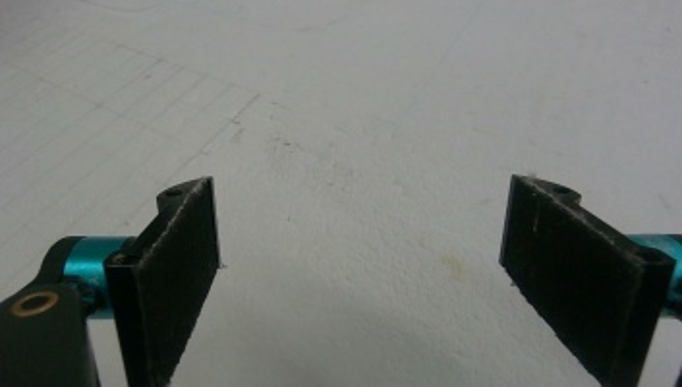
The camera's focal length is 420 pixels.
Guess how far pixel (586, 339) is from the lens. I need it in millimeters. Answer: about 77 millimeters
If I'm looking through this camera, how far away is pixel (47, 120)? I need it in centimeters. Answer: about 22.0 centimeters
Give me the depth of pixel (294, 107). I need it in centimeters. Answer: about 21.5 centimeters
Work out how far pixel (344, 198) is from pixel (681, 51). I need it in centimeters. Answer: about 19.8 centimeters
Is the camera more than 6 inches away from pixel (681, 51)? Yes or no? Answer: yes
